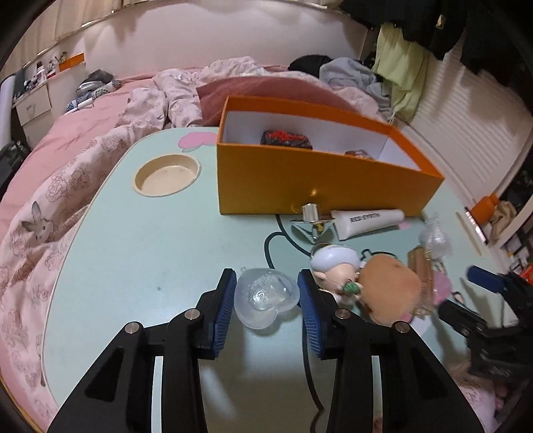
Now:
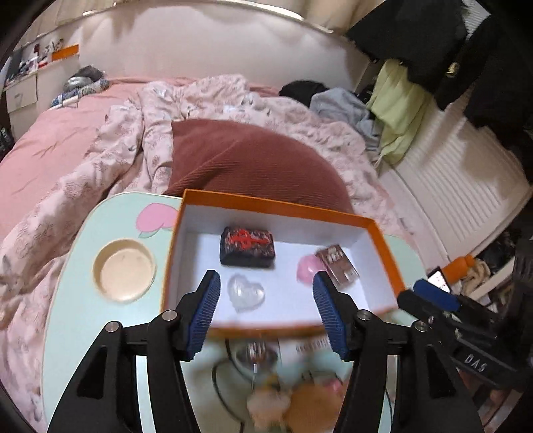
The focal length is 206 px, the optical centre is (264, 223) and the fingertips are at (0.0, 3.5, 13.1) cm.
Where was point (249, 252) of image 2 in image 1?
[288, 143]
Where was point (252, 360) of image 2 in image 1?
[308, 225]
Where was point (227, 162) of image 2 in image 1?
[256, 94]
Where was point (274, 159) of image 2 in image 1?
[296, 91]
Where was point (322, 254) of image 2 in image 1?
[351, 153]
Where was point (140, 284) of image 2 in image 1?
[185, 182]
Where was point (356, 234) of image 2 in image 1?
[381, 142]
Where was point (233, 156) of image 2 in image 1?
[260, 89]
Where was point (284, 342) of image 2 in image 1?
[338, 214]
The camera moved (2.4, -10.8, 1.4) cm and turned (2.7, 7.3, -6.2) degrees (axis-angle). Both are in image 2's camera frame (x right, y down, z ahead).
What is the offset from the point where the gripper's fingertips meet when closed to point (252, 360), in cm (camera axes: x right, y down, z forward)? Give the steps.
In image 1: (308, 225)
Lens distortion: too large to triangulate
Estimated depth ≈ 15.1 cm
Right of the camera ≈ -1.1 cm
Down from the camera ≈ 12.1 cm
Offset = (right, down, depth) - fingertips = (-1.1, 12.1, 15.1) - (0.0, 3.5, 13.1) = (-1.1, 8.6, 2.0) cm
Between the fingers? no
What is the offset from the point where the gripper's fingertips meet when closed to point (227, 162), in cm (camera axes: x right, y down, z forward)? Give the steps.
In image 1: (256, 94)
Lens distortion: too large to triangulate
Estimated depth ≈ 27.1 cm
Right of the camera ≈ -5.1 cm
Down from the camera ≈ -8.4 cm
Offset = (right, down, depth) - fingertips = (-5.1, -8.4, 27.1) - (0.0, 3.5, 13.1) = (-5.1, -11.9, 14.0) cm
Between the fingers? no
